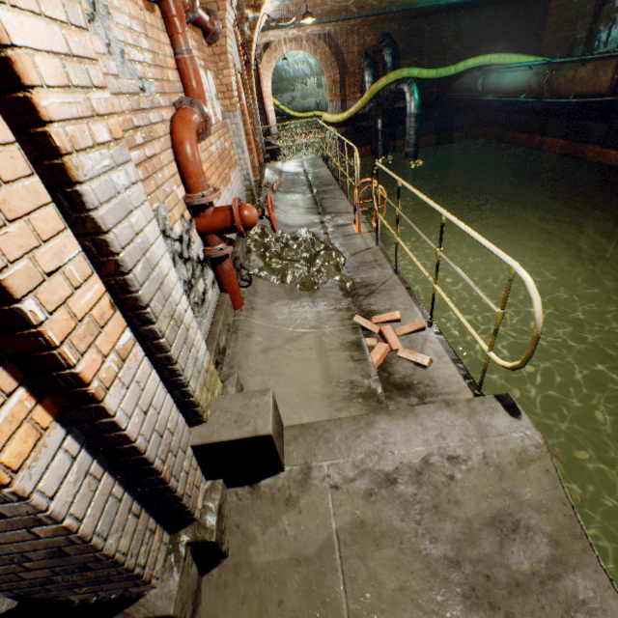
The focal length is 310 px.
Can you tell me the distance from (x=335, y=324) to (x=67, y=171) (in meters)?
2.79

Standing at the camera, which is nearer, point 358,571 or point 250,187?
point 358,571

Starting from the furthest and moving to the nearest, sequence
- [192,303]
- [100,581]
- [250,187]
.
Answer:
1. [250,187]
2. [192,303]
3. [100,581]

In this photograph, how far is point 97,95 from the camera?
4.06 feet

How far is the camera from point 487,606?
5.45 ft

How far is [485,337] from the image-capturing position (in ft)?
34.8

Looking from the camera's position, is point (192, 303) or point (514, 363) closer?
point (514, 363)

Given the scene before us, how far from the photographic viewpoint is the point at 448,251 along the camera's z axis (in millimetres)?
15836

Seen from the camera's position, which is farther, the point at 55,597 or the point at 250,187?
the point at 250,187

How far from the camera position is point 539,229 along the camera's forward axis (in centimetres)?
1420

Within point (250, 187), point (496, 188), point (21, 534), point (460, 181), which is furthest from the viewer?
point (460, 181)

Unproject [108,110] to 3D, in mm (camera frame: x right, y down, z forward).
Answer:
(-849, -841, 1310)

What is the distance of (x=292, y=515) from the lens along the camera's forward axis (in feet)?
6.45

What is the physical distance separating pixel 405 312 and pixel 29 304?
11.4 feet

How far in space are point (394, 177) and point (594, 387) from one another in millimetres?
9120

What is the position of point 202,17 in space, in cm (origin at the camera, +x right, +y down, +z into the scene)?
(-127, -347, 368)

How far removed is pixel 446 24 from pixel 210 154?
64.8 feet

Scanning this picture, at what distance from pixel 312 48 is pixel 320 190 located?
12961mm

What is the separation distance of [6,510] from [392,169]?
19.9 metres

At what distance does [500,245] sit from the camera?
14898 mm

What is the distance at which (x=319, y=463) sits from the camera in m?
2.11

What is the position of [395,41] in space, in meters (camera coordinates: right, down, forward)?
(4.57, -14.16, 16.33)

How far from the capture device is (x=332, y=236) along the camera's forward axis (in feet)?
19.4
